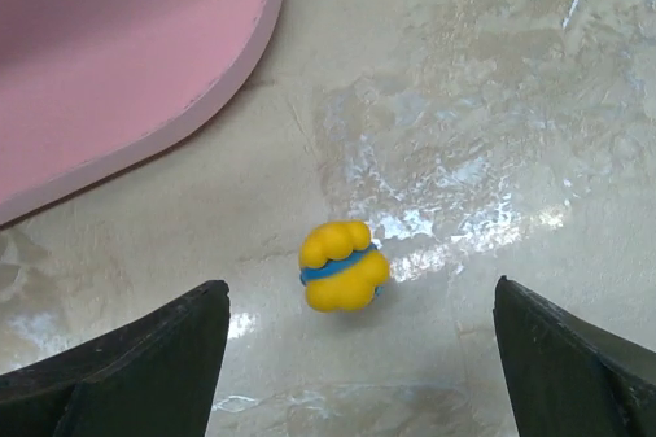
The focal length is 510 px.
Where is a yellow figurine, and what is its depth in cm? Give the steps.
Location: (344, 275)
Edges: (342, 223), (347, 311)
Size in pixels = sqrt((347 - 342)^2 + (311 - 223)^2) = 88 px
True size ≈ 2.9 cm
Distance from the camera = focal length * true size / size in pixels = 510 * 2.9 / 88 = 16.8 cm
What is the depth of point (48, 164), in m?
0.202
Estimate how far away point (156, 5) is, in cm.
21.2
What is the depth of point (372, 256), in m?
0.167
